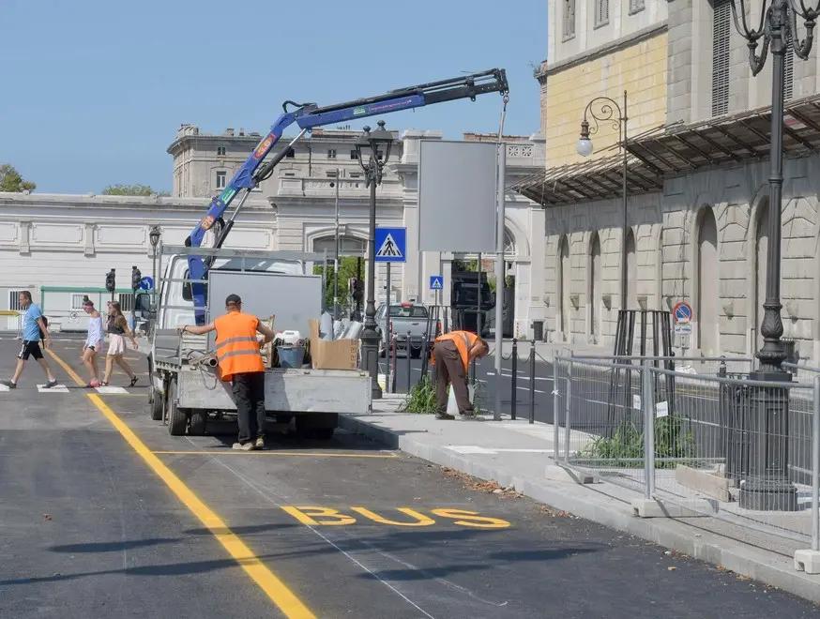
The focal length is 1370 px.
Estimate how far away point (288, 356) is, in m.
17.92
